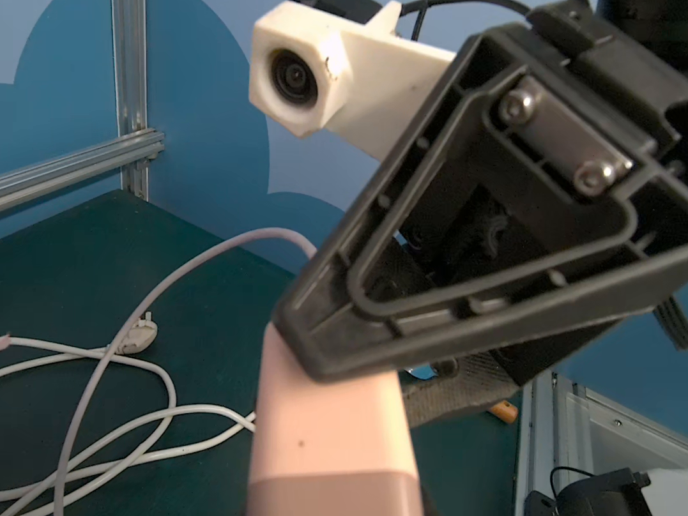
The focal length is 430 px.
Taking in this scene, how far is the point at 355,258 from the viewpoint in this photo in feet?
0.316

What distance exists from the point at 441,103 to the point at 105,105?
26.94 inches

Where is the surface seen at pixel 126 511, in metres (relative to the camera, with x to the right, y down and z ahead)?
(-0.183, 0.199, 0.356)

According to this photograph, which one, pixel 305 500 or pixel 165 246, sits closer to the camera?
pixel 305 500

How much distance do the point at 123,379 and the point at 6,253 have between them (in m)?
0.250

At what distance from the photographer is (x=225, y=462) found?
410 millimetres

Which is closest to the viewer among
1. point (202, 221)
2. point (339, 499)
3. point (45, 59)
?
point (339, 499)

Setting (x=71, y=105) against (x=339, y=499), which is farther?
(x=71, y=105)

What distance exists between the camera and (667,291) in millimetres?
94

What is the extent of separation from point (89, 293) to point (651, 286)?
1.876 ft

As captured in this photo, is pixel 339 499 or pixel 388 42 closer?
pixel 339 499

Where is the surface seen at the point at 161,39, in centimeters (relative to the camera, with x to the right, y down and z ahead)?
(-27.2, -30.1, 62.2)

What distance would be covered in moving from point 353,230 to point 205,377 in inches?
16.85

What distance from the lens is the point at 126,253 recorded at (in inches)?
23.16

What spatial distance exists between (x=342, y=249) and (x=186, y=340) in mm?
459

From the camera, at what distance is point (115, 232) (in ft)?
2.019

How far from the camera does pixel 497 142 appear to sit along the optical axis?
10.8 centimetres

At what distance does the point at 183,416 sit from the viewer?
43.0 cm

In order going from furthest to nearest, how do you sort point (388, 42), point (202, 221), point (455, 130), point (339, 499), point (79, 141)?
point (202, 221)
point (79, 141)
point (388, 42)
point (455, 130)
point (339, 499)

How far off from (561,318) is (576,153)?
0.036m

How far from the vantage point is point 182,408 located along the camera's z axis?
1.384 feet

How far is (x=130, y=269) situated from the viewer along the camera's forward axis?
568 mm

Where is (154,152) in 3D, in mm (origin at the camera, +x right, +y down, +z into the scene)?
(-314, -160, 694)
